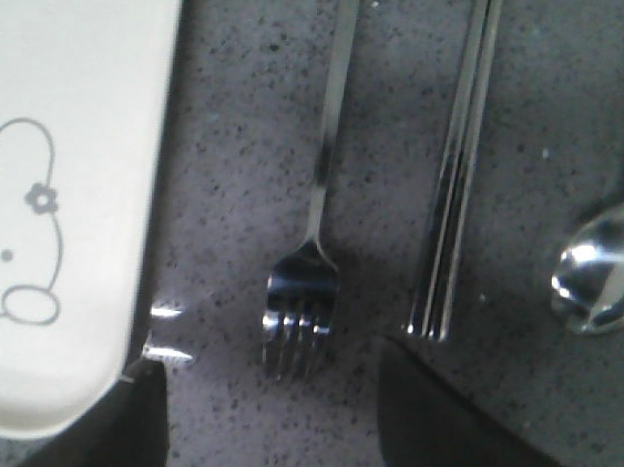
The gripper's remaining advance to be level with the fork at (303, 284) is 3 in.
